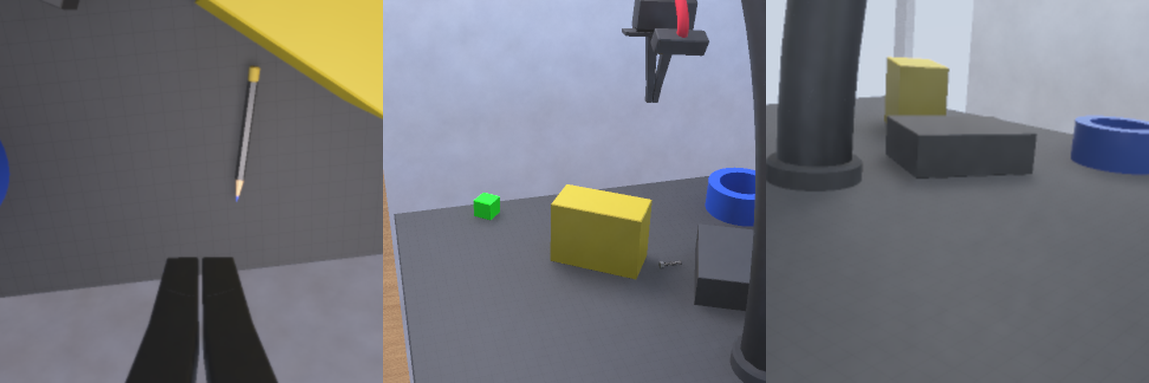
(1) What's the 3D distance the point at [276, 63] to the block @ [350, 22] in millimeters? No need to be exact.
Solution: 99 mm
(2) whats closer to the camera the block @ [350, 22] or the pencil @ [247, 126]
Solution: the block
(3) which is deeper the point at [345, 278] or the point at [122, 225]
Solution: the point at [345, 278]
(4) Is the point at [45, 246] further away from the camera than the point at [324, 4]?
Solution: yes
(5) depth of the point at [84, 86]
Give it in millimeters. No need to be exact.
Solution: 292 mm
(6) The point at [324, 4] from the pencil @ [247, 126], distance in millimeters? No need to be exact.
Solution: 119 mm
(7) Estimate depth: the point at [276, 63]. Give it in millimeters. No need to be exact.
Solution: 292 mm
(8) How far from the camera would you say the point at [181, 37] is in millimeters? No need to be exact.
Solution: 283 mm
